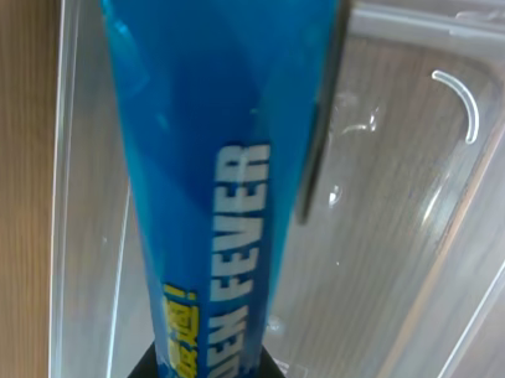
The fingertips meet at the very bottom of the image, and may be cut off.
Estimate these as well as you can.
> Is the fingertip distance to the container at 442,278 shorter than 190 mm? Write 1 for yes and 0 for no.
1
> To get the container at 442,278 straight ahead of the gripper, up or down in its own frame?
down
